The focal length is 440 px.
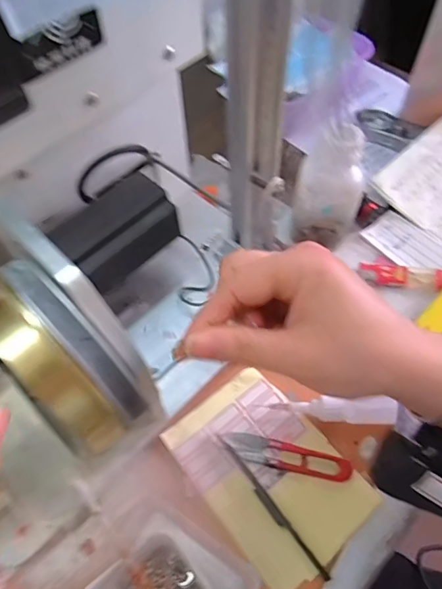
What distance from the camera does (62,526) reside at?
32.7 cm

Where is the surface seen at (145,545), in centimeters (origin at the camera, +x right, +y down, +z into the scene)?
(-5.3, 17.6, 31.2)

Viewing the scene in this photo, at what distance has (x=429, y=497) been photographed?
0.797 ft

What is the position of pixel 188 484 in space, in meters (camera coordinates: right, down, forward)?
(-0.026, 0.153, 0.357)

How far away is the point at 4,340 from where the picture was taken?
0.22 metres

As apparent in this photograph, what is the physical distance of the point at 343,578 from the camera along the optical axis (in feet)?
1.08

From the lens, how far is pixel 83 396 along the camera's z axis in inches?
9.28

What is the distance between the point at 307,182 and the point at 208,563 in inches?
13.14

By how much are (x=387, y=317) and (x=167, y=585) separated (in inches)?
9.40

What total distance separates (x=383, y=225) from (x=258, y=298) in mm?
319

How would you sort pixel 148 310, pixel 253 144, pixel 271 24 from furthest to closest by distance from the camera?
pixel 148 310 → pixel 253 144 → pixel 271 24

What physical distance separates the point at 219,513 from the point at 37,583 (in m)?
0.14

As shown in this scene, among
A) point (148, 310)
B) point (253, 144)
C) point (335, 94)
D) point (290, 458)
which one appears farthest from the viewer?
point (335, 94)

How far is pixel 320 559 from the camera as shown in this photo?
1.093 feet

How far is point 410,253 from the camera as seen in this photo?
475 mm

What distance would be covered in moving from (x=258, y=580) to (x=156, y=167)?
36.0 cm

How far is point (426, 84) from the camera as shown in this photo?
0.52 m

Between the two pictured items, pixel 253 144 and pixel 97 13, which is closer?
pixel 97 13

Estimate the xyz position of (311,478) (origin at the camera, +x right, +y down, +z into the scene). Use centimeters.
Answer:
(7.3, 14.9, 36.0)

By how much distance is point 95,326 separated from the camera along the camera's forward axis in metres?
0.23

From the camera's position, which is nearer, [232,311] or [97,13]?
[232,311]

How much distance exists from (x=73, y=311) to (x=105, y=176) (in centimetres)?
18.9
